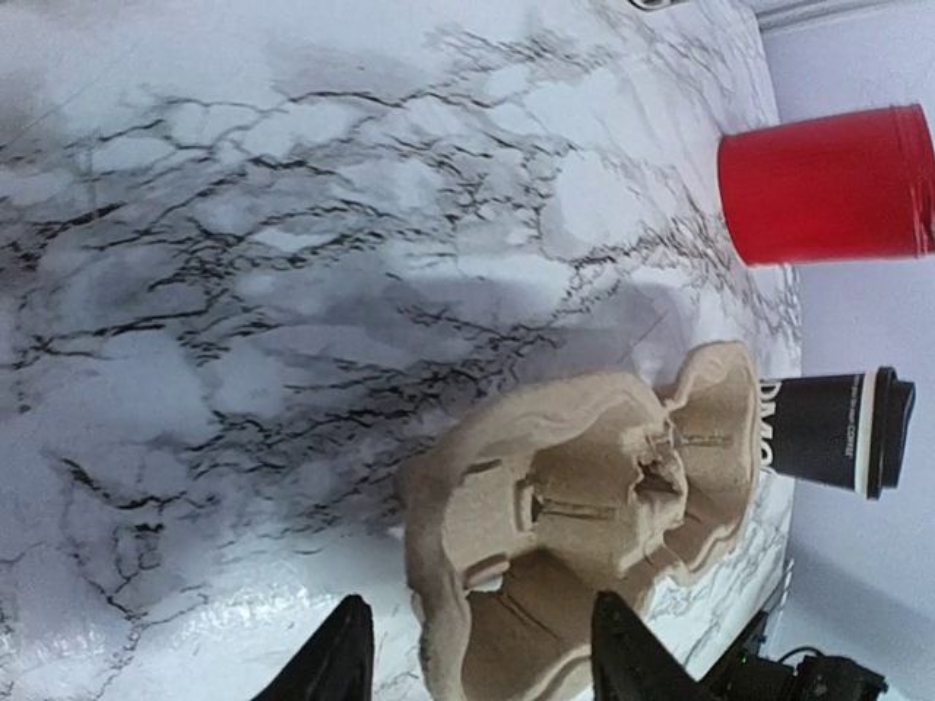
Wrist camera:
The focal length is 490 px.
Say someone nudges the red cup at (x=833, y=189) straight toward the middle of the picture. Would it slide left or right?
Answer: left
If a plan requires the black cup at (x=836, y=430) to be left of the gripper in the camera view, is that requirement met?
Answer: no
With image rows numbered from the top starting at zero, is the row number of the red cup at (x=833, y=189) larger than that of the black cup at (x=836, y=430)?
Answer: no
